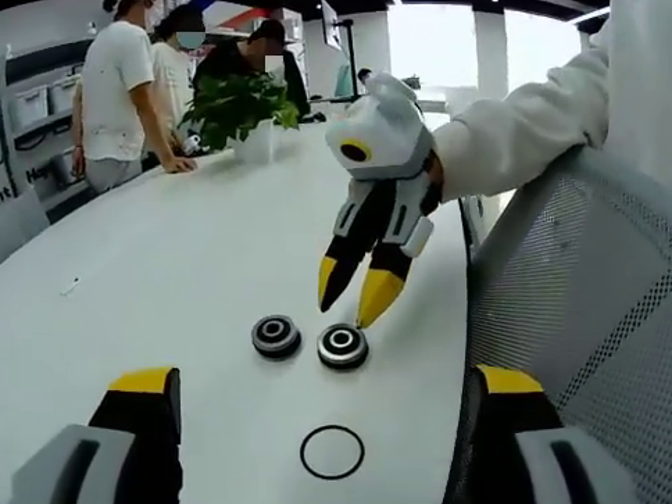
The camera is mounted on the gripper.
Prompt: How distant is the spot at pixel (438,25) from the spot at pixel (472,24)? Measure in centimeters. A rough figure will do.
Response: Best guess: 66 cm.

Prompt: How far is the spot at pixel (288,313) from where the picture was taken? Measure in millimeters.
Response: The camera is 297 mm from the spot at pixel (288,313).

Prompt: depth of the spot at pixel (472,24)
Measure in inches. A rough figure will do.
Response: Looks like 142 in.

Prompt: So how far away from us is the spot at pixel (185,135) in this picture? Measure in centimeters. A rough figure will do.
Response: 117 cm or so.

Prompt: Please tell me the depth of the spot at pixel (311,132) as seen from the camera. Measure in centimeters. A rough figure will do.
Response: Roughly 123 cm from the viewpoint.

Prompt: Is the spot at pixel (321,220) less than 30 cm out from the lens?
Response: No.

